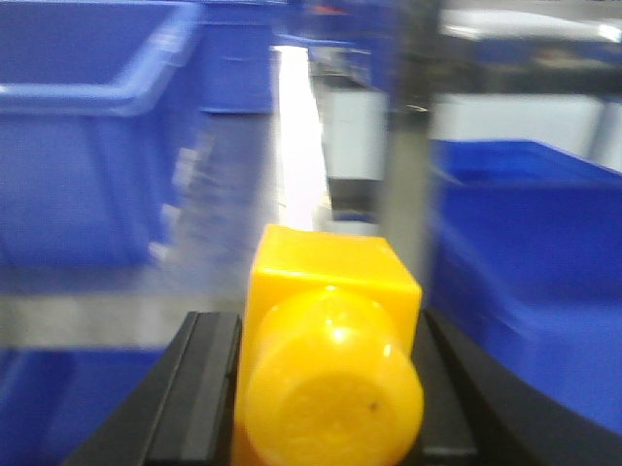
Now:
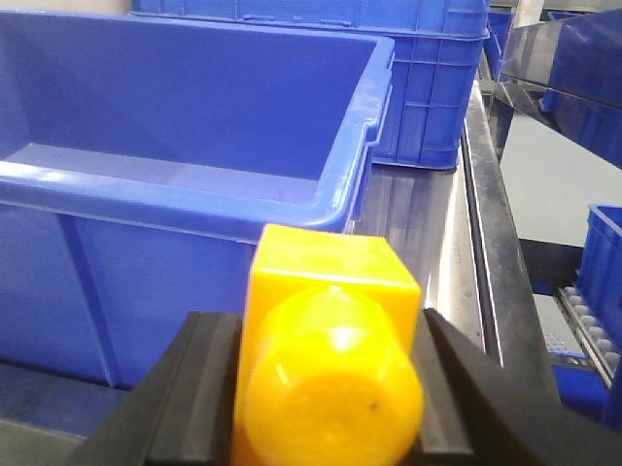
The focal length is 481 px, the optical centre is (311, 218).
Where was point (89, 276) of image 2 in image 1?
out of view
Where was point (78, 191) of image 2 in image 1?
out of view
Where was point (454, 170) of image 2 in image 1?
[270, 111]
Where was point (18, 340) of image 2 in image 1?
out of view
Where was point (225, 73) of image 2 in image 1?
[62, 36]
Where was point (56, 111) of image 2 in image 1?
out of view
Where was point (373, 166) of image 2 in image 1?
[206, 113]
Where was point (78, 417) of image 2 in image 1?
out of view
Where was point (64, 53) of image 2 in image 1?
out of view
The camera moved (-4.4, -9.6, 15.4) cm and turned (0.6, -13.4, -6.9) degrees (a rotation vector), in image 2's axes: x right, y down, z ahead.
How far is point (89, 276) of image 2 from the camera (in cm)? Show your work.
In image 1: out of view, so can't triangulate
Estimated depth ≈ 26.8 cm
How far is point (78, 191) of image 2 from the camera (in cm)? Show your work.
In image 1: out of view, so can't triangulate
Estimated depth ≈ 22.3 cm
